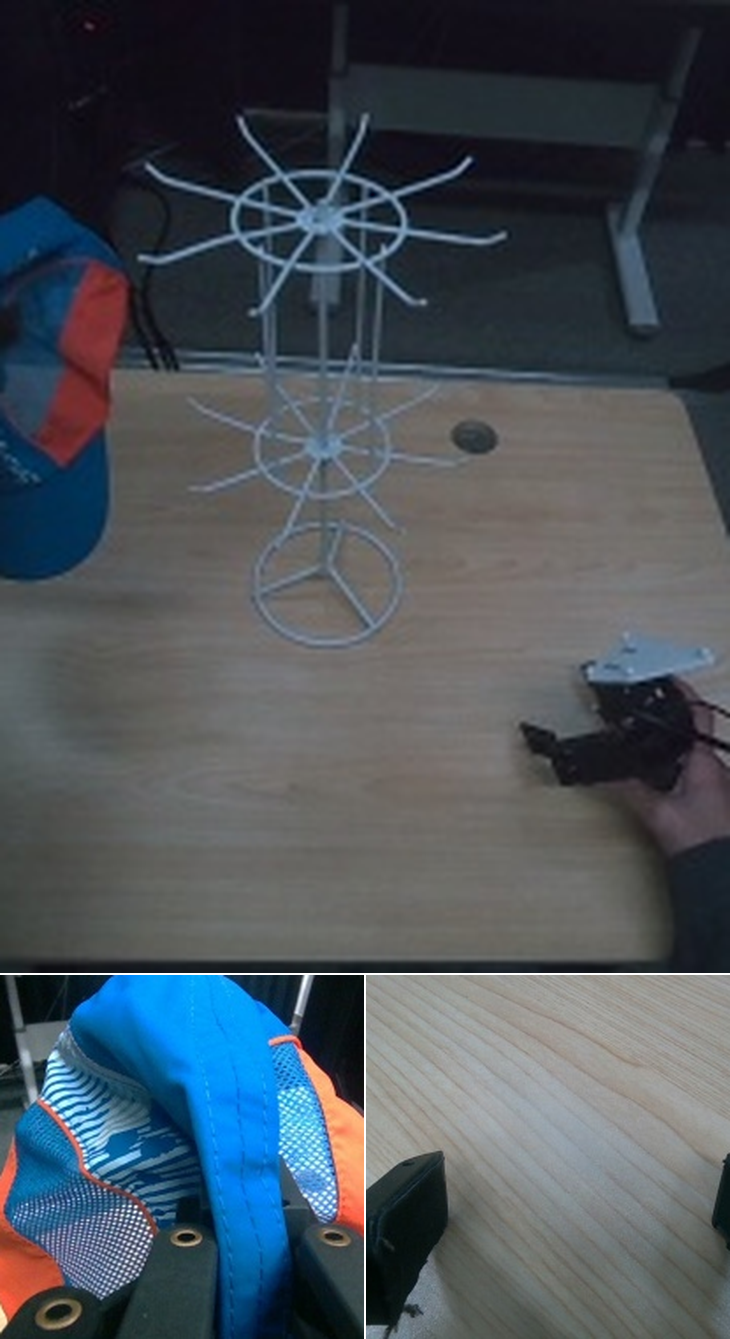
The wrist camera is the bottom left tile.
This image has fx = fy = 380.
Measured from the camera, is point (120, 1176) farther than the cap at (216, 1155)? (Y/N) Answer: Y
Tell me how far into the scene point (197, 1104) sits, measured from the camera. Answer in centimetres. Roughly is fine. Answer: 8 centimetres
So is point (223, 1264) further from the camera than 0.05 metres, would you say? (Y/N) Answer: Y
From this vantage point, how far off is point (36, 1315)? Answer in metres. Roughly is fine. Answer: 0.06 metres
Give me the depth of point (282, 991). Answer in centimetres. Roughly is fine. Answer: 182 centimetres
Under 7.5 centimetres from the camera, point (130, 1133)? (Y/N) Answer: N
